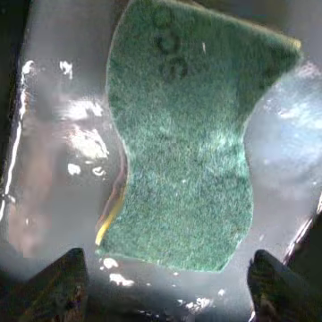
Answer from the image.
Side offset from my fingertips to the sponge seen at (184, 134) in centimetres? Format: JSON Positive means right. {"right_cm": 0.8}
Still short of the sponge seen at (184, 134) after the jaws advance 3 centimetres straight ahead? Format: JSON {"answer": true}
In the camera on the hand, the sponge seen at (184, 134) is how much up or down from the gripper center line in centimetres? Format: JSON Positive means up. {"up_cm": 2.8}
